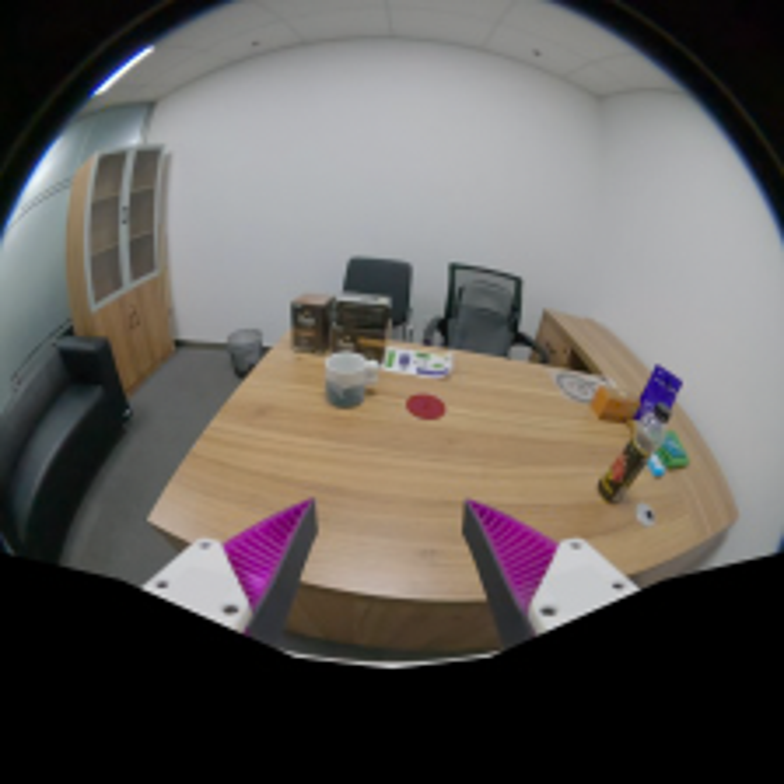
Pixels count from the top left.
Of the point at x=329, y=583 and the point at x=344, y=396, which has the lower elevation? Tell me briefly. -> The point at x=329, y=583 is lower.
